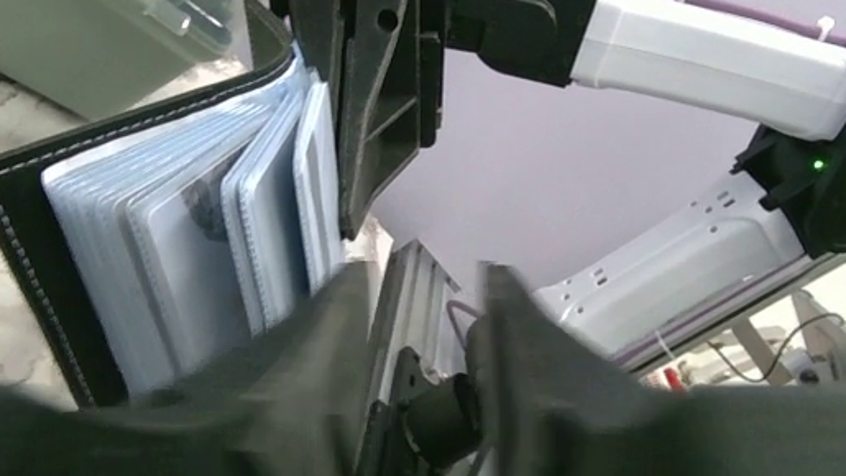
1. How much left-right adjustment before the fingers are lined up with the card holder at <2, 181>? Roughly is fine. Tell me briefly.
Measured left/right from the fingertips, the card holder at <2, 181> sits 9 centimeters left.
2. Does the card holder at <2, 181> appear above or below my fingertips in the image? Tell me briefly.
The card holder at <2, 181> appears above the fingertips in the image.
